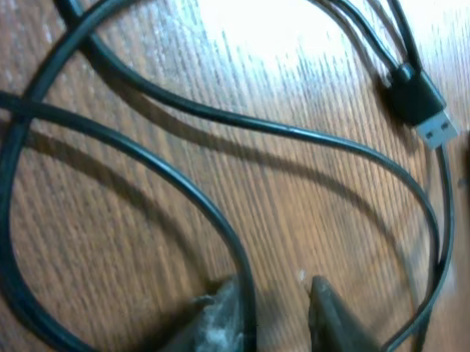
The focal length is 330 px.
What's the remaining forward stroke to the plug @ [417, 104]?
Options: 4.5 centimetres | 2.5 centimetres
4.5 centimetres
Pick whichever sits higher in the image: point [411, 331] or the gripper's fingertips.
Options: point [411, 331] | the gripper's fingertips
the gripper's fingertips
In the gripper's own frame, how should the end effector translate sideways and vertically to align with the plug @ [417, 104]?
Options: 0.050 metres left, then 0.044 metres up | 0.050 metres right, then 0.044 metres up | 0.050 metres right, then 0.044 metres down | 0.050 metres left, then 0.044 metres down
0.050 metres right, then 0.044 metres up
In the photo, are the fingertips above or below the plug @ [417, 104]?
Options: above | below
below
